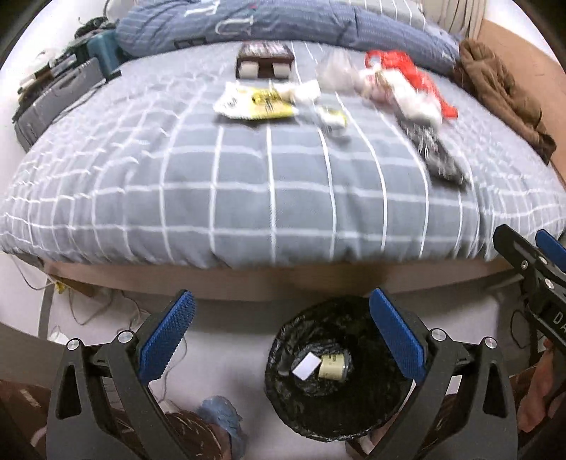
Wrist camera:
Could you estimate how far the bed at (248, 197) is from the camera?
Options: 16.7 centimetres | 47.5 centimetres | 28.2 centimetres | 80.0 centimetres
16.7 centimetres
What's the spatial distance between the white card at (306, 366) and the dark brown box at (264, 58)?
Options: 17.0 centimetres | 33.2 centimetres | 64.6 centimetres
64.6 centimetres
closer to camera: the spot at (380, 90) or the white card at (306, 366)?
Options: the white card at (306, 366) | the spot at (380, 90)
the spot at (380, 90)
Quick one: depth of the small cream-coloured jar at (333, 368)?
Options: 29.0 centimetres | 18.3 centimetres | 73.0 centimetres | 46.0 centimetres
46.0 centimetres
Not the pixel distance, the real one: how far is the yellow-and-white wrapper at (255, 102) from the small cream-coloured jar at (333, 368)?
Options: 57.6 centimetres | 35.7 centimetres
57.6 centimetres
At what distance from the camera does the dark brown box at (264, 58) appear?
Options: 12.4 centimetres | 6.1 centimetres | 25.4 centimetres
25.4 centimetres
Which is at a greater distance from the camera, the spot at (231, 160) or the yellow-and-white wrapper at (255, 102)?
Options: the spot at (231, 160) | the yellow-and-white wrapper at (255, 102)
the yellow-and-white wrapper at (255, 102)
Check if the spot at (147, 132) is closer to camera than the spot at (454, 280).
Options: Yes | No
Yes
